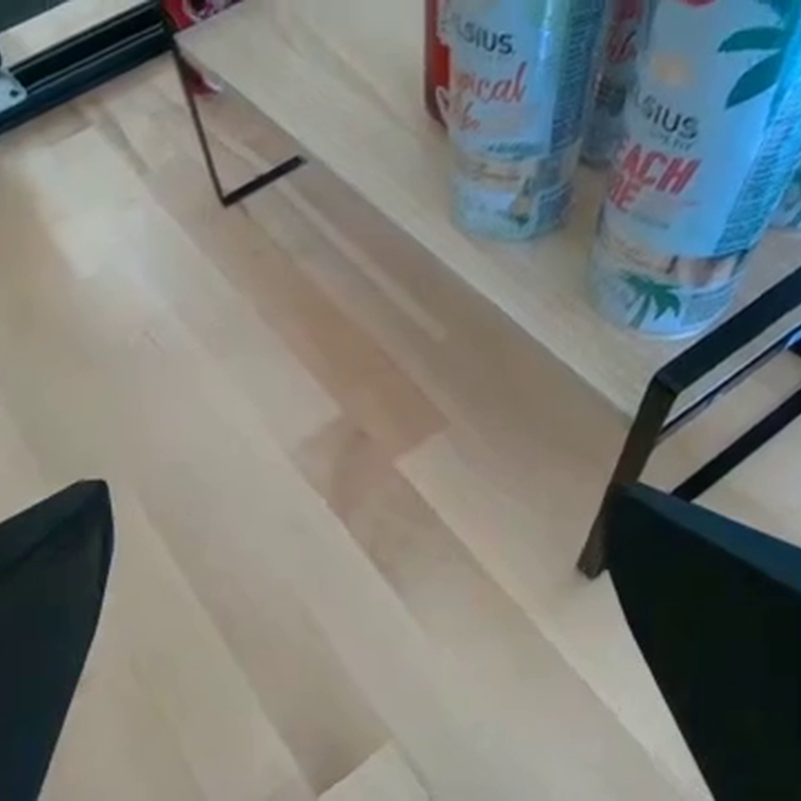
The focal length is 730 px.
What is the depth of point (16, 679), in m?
0.075
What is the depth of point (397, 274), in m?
0.530
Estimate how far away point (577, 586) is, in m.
0.387
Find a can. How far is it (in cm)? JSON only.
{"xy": [746, 58], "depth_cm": 19.3}
